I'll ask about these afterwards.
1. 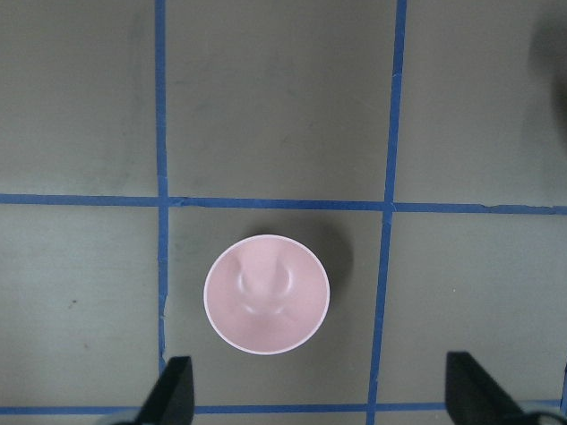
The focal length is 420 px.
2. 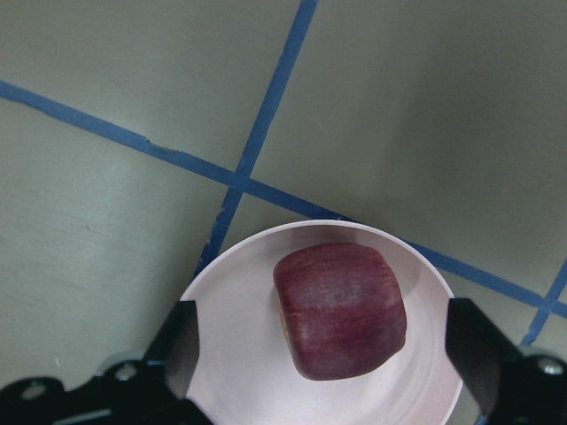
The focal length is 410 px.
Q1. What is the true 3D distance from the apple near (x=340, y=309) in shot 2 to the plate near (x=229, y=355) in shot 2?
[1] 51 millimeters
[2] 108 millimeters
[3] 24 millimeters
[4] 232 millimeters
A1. [2] 108 millimeters

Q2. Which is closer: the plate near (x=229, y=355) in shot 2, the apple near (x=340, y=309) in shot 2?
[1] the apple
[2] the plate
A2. [1] the apple

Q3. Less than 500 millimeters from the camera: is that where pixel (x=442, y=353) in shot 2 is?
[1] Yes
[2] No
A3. [1] Yes

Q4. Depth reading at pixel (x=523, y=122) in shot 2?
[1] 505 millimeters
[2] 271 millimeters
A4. [2] 271 millimeters

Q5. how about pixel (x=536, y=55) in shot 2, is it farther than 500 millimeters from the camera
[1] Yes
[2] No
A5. [2] No

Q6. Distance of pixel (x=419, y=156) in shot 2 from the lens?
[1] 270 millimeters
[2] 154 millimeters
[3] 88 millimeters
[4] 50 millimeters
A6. [1] 270 millimeters

